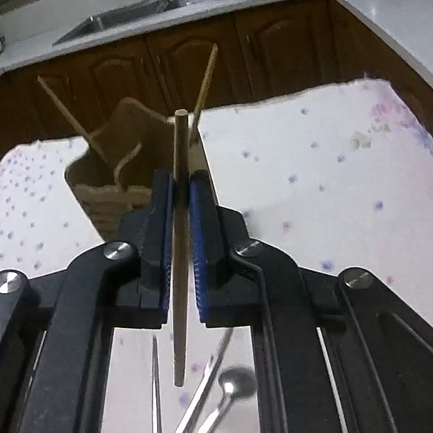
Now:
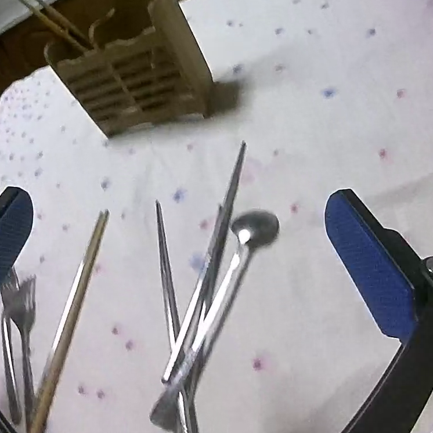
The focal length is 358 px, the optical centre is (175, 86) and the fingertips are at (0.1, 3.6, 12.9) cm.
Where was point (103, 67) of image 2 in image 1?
[122, 204]
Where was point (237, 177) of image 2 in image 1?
[230, 332]
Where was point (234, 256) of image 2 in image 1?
[217, 407]
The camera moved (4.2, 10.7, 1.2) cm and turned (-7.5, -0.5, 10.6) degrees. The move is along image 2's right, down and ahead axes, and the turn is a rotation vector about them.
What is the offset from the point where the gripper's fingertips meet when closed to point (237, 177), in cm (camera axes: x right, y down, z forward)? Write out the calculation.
In image 1: (230, 332)
Lens distortion: too large to triangulate
Estimated depth ≈ 30.4 cm
Right of the camera ≈ 5.4 cm
Down from the camera ≈ 8.0 cm
From the fingertips = (right, down, depth) − fingertips = (5.4, 8.0, 30.4) − (0.1, 3.6, 12.9) = (5.3, 4.4, 17.5) cm
Is that point where the fingertips would close? no
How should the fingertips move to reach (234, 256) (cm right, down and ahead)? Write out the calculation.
In image 1: (217, 407)
Lens distortion: too large to triangulate
Estimated depth ≈ 24.2 cm
Right of the camera ≈ 4.4 cm
Down from the camera ≈ 12.6 cm
From the fingertips = (right, down, depth) − fingertips = (4.4, 12.6, 24.2) − (0.1, 3.6, 12.9) = (4.3, 9.0, 11.3) cm
Is that point where the fingertips would close? no
